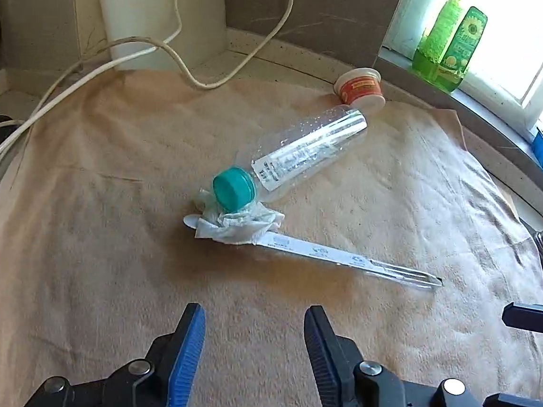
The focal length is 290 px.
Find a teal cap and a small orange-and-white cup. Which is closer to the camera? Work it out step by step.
Teal cap: pixel (232, 187), depth ~ 21.5 cm
Small orange-and-white cup: pixel (360, 89), depth ~ 33.4 cm
Depths: 21.5 < 33.4
Closer: teal cap
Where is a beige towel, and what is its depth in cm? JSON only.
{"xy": [109, 247], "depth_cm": 20.6}
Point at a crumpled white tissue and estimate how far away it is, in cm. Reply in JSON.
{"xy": [236, 225], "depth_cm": 19.4}
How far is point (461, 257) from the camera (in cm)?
24.7
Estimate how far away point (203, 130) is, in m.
0.301
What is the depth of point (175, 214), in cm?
23.5
